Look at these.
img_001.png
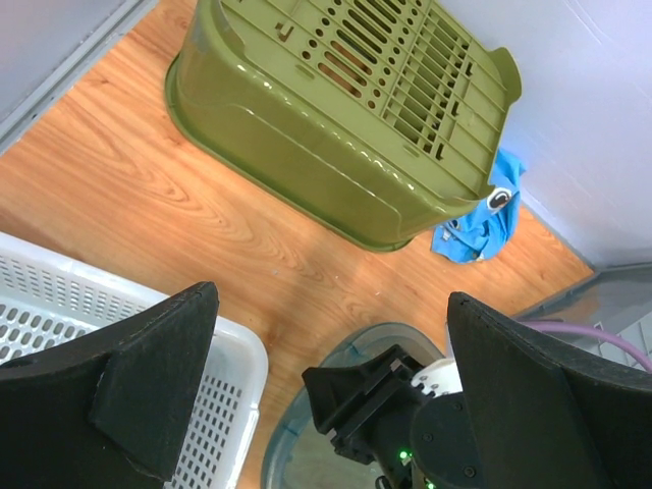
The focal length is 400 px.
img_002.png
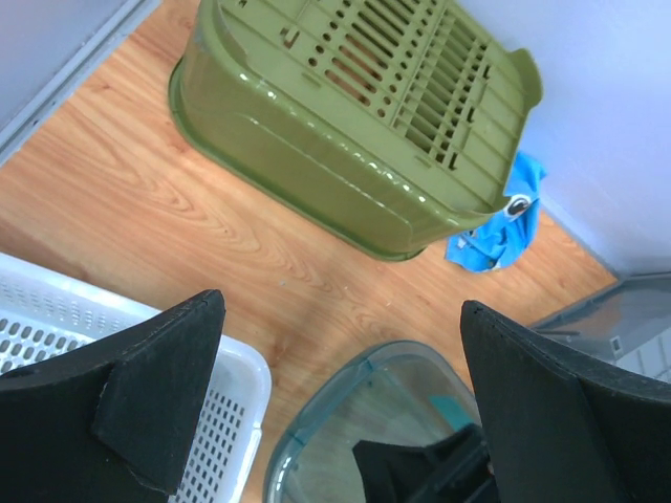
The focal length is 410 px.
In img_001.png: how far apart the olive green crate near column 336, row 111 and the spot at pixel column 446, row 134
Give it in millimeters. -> 137
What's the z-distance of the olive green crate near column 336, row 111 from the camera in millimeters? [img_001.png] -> 372
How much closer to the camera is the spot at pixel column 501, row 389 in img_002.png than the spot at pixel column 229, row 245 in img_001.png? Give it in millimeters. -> 350
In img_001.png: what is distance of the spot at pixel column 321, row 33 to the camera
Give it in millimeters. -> 387
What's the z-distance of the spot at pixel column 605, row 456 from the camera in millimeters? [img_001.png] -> 63
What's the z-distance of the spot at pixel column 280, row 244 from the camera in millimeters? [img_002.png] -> 485
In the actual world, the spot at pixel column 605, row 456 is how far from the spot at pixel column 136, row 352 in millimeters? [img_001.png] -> 94
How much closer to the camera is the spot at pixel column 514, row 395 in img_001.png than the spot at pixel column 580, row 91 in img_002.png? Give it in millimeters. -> 415
